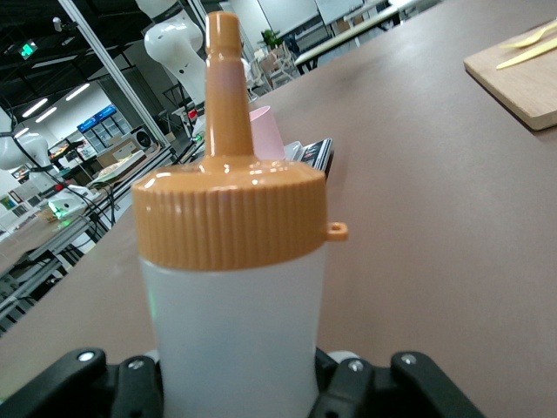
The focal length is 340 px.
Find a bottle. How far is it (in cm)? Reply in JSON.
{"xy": [235, 231], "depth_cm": 7.2}
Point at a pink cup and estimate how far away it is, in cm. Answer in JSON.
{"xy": [267, 141], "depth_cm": 51.3}
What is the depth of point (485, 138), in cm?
38.2
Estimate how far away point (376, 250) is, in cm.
31.2
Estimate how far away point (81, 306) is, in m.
0.55
